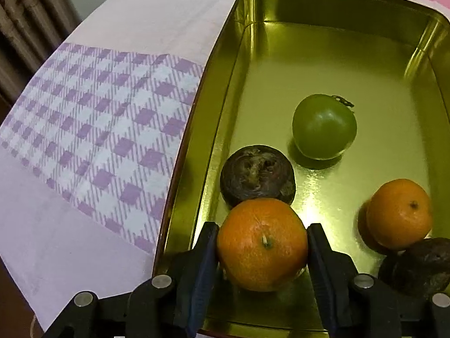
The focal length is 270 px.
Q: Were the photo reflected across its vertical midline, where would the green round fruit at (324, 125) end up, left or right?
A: left
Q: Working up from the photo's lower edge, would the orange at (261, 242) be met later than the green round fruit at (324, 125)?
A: no
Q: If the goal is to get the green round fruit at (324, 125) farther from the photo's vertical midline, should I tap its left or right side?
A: left
